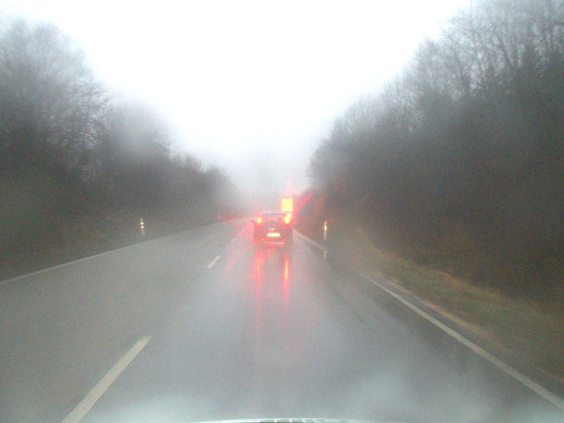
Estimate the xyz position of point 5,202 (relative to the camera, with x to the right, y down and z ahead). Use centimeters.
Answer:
(-1123, -34, 2300)

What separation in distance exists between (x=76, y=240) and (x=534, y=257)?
18.3 metres

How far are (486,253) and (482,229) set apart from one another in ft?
6.04

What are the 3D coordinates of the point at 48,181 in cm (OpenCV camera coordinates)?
(-1128, -139, 2728)

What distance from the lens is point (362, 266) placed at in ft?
52.8

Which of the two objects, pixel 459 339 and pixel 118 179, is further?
pixel 118 179

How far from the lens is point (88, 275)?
12526 millimetres

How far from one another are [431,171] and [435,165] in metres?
0.32

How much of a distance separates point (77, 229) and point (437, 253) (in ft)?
53.9

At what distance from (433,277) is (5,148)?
1800cm

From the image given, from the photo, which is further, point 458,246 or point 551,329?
point 458,246

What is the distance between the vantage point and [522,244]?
16.4m

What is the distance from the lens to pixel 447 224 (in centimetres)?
2532

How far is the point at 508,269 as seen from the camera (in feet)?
55.1

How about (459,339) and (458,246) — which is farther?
(458,246)

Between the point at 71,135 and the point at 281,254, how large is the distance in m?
14.2

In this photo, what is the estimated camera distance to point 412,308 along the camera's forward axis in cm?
935

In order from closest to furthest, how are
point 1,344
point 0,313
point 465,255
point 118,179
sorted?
1. point 1,344
2. point 0,313
3. point 465,255
4. point 118,179

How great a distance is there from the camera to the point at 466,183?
18658mm

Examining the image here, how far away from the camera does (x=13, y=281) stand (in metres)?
11.8

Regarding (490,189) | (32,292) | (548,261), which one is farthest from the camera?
(490,189)

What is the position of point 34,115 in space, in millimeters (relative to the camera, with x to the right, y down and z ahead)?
(-10941, -4052, 25010)

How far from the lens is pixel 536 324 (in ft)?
27.5
